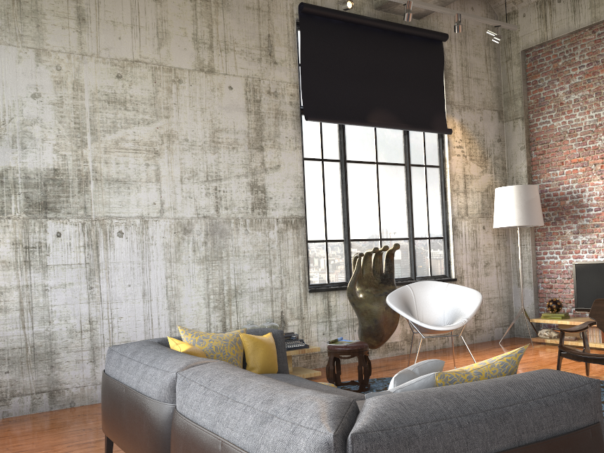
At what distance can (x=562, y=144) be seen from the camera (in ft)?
29.5

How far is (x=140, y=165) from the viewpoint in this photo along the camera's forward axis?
6.63 m

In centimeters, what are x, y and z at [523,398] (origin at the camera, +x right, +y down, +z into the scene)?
(79, 62, 220)

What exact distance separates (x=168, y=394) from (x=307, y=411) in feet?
3.90

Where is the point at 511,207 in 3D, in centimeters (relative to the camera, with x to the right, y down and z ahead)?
(291, -27, 865)

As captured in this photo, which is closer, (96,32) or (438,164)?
(96,32)

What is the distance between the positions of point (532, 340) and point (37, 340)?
645cm

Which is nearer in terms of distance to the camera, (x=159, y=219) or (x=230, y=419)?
(x=230, y=419)

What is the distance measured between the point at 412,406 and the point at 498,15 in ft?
30.0

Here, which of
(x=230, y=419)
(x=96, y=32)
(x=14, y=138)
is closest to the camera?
(x=230, y=419)

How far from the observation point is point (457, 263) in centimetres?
901

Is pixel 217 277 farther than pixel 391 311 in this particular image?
No

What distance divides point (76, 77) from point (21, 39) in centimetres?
58

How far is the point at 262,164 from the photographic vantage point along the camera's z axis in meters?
7.41

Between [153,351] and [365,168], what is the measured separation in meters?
5.22

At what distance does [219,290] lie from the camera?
7.00 meters

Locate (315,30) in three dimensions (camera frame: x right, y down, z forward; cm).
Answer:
(16, -245, 792)

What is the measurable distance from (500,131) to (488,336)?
3.17m

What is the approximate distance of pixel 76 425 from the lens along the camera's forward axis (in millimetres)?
5321

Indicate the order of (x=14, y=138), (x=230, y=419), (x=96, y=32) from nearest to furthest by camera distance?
1. (x=230, y=419)
2. (x=14, y=138)
3. (x=96, y=32)

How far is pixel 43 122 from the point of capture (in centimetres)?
614

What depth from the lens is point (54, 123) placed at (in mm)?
6199

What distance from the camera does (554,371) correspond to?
245 cm
